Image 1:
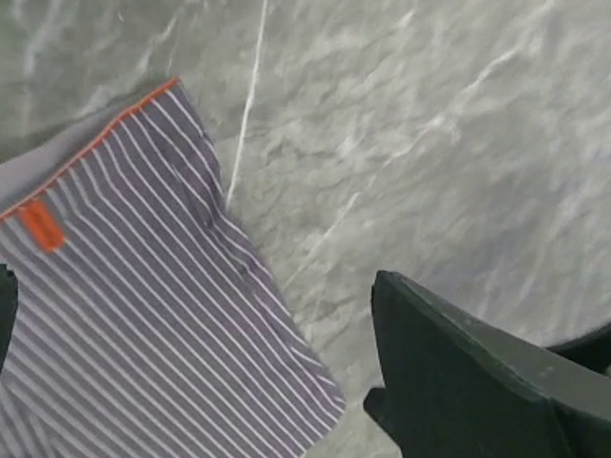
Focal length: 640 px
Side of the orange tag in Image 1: left.
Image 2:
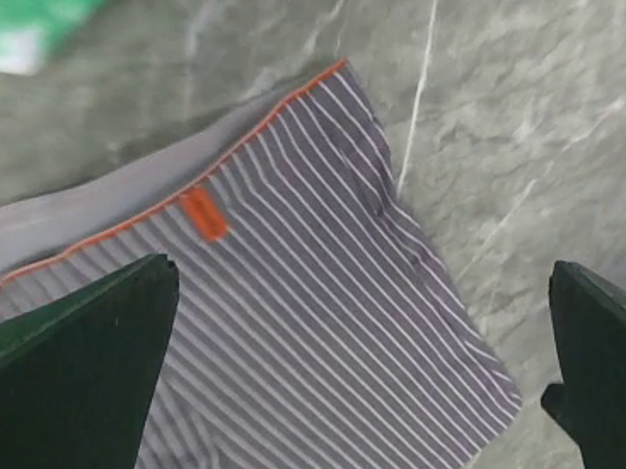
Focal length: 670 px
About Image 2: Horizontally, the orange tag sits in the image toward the left.
